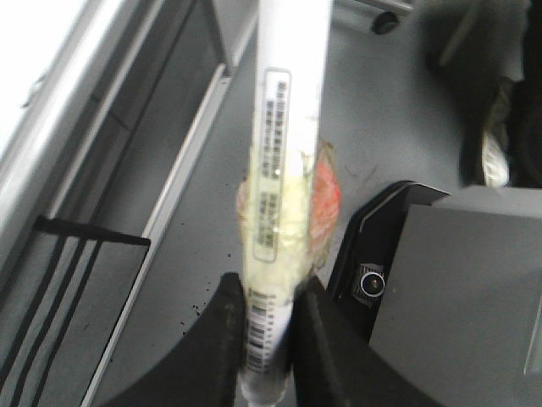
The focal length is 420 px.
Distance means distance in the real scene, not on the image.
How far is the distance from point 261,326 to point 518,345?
506 millimetres

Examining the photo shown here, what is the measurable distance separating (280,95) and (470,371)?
23.02 inches

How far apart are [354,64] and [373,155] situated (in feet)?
0.835

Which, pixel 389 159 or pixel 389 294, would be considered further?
pixel 389 159

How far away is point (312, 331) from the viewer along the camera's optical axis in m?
0.086

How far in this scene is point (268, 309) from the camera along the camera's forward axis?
105 mm

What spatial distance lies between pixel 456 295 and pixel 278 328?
0.598m

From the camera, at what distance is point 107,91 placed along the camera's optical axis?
371 millimetres

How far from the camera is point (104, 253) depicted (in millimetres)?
463

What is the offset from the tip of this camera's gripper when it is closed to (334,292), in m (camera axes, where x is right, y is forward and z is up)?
(0.139, 0.807, -0.200)

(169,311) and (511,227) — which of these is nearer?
(511,227)

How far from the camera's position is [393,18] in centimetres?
111.7

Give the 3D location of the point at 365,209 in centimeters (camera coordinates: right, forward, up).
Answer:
(21.9, 97.4, -5.2)

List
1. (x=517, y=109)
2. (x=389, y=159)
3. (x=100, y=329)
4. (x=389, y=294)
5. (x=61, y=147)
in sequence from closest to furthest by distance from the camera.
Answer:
(x=61, y=147) → (x=100, y=329) → (x=389, y=294) → (x=517, y=109) → (x=389, y=159)

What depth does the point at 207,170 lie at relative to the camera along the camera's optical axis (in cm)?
106.5

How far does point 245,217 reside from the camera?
102mm

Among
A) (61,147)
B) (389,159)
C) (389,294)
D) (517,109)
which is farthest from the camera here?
(389,159)

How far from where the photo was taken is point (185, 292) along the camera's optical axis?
1.009 m

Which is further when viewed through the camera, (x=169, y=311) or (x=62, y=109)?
(x=169, y=311)

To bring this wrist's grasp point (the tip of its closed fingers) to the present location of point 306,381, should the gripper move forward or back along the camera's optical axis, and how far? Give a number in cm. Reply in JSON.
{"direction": "back", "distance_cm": 2.7}

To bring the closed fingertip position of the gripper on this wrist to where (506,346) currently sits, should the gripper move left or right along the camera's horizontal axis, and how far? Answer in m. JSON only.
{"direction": "right", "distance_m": 0.283}

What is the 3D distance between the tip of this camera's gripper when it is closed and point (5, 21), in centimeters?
21.6

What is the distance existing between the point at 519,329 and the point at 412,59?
79.8 cm

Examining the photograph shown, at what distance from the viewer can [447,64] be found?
43.54 inches

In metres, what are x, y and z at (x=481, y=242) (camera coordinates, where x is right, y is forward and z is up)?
(0.306, 0.614, -0.082)

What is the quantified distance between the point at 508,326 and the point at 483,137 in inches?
22.37

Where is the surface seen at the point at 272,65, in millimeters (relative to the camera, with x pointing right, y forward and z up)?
(0, 87, 25)
